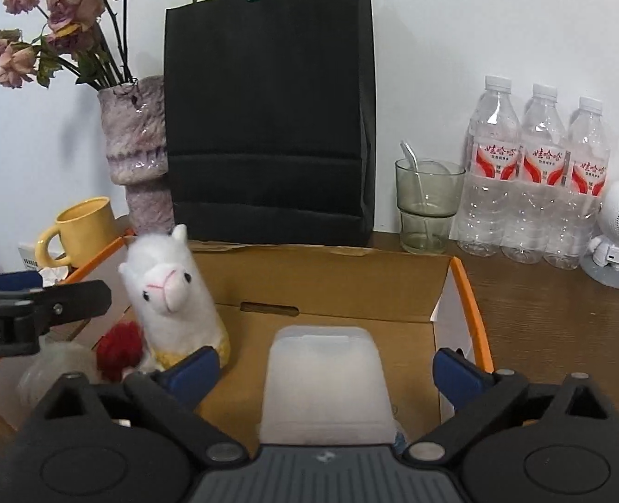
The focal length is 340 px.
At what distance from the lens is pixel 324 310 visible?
1.024ft

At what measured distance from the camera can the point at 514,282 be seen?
352 millimetres

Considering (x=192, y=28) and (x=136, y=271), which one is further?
(x=192, y=28)

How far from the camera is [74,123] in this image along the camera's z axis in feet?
1.959

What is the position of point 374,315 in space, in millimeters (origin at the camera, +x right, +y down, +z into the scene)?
(58, 58, 303)

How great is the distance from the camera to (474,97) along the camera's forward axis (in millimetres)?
366

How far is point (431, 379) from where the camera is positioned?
0.238 meters

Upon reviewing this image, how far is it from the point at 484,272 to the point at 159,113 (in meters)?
0.472

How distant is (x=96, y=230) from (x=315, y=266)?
338 mm

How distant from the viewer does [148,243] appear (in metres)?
0.198

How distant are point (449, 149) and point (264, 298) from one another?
30.1 cm

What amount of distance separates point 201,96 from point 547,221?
0.452 metres

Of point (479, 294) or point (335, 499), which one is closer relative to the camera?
point (335, 499)

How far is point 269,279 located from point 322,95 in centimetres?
18.7

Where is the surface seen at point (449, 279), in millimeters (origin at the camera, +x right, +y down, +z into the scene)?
(112, 21, 260)

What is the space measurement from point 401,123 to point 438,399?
337 mm

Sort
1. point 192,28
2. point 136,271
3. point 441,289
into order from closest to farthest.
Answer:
point 136,271, point 441,289, point 192,28

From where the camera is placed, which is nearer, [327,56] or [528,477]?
[528,477]

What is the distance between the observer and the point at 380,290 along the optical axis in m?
0.290

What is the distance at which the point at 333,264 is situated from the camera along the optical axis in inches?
11.32

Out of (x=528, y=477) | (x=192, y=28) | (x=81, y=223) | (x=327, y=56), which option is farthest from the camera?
(x=81, y=223)

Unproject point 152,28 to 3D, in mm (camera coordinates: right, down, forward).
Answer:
(-268, -376, 446)

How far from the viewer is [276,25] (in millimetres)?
305
